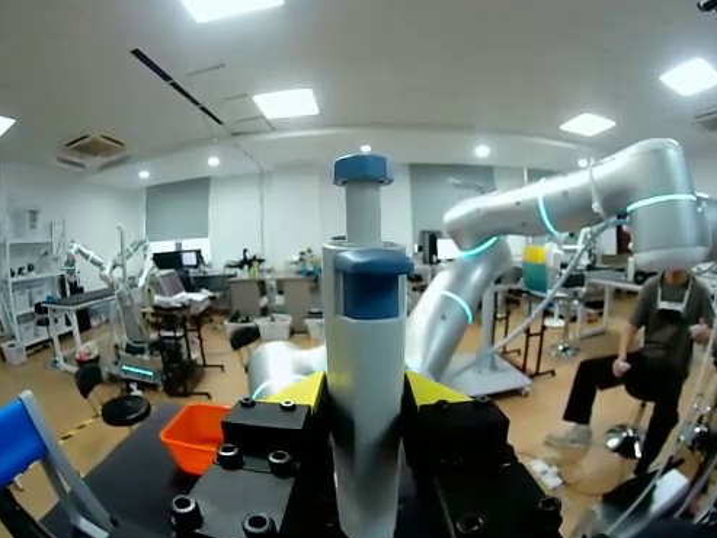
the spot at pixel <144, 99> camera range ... 2.073 metres
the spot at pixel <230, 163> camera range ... 4.468 metres
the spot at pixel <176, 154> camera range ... 3.501 metres
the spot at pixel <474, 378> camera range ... 2.152 metres
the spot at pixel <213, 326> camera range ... 4.179 metres
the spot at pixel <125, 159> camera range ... 3.342 metres
